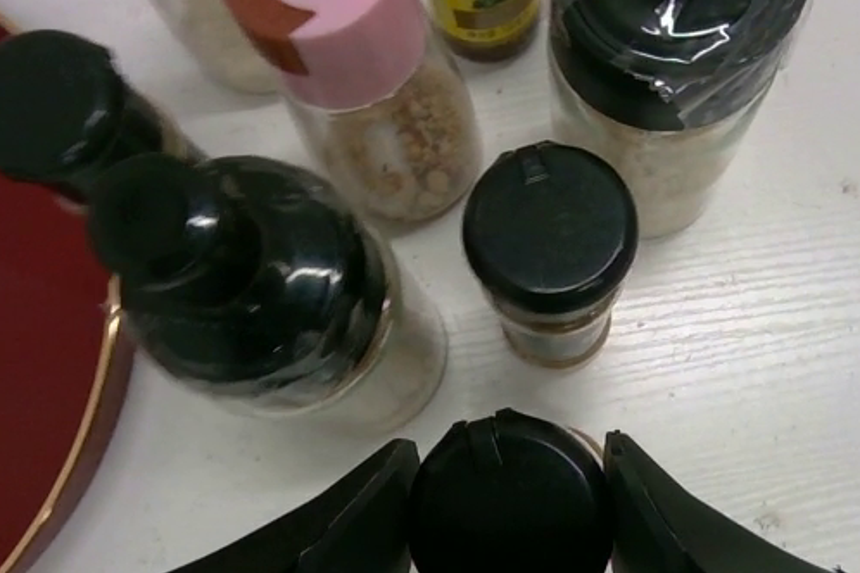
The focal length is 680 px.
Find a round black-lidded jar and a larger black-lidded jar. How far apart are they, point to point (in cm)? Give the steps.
Round black-lidded jar: pixel (551, 216), depth ≈ 15.4 cm
Larger black-lidded jar: pixel (670, 35), depth ≈ 15.5 cm
Offset in the image plane ≈ 5.0 cm
Depth offset = 15.5 - 15.4 = 0.1 cm
Distance = sqrt(offset in the image plane^2 + depth offset^2) = sqrt(5.0^2 + 0.1^2) = 5.0 cm
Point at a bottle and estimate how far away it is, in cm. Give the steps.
Pixel: (263, 297)
Edge pixels: (242, 407), (292, 165)
Size in the image = sqrt((292 - 242)^2 + (407 - 165)^2) = 247 px
Physical size ≈ 5.7 cm
Depth = focal length * physical size / size in the image = 680 * 5.7 / 247 = 15.7 cm
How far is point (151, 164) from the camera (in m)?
0.120
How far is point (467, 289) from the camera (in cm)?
26.2
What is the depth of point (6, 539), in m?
0.250
